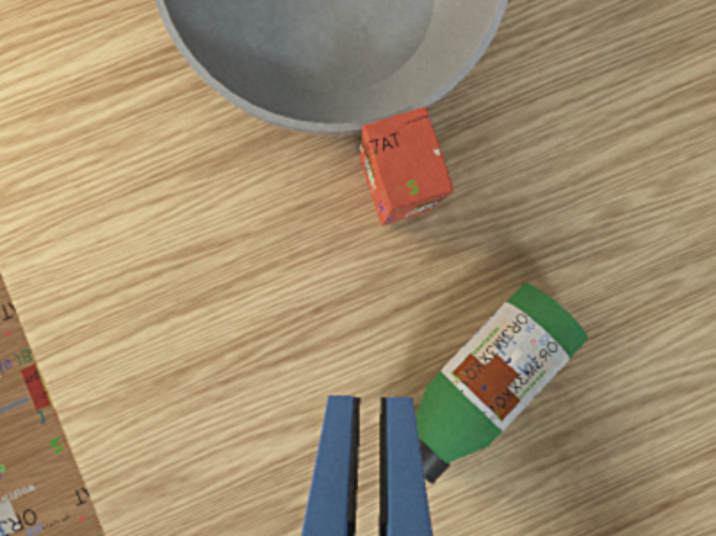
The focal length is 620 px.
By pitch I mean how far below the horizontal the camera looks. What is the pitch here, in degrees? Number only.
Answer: 89
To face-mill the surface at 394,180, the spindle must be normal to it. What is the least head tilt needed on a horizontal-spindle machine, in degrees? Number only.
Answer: 89
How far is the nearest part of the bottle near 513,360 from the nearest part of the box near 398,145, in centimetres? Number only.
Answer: 6.4
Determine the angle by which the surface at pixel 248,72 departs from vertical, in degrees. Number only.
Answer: 53
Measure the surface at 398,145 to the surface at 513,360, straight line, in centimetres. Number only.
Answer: 12.4
